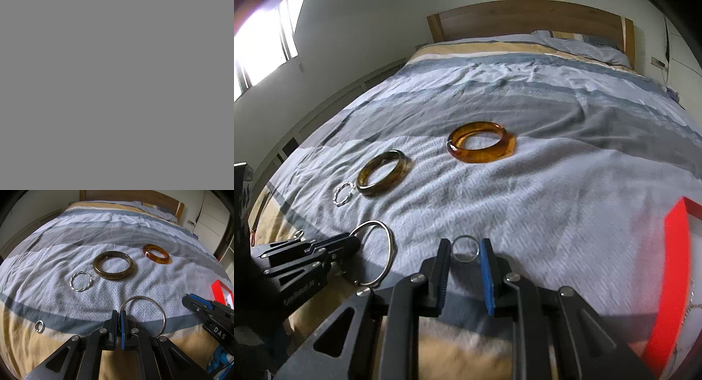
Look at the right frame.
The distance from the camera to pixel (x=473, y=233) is 14 centimeters.
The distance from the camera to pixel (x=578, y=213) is 13 centimeters.
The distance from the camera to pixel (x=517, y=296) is 7 centimeters.
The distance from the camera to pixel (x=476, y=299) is 10 centimeters.
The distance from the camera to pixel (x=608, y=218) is 12 centimeters.
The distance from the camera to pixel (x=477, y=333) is 9 centimeters.
